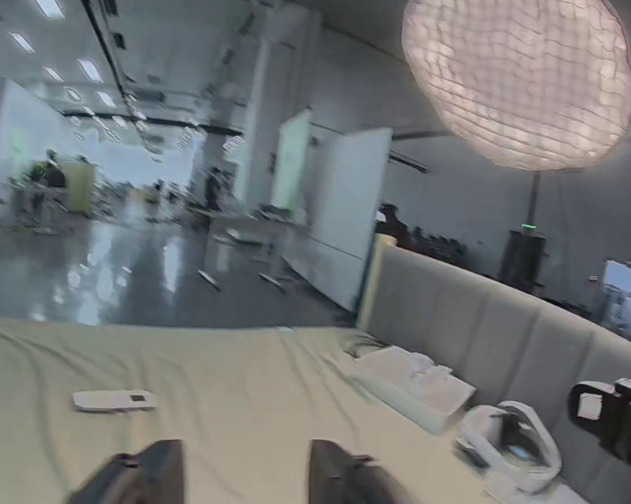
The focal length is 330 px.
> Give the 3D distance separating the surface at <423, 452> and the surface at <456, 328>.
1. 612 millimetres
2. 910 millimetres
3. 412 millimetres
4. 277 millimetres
3
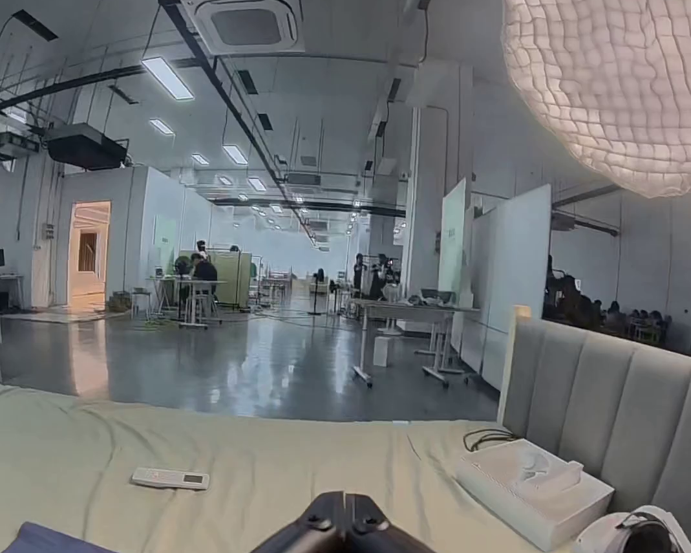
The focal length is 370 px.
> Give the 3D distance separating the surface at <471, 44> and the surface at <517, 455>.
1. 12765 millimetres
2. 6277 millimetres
2
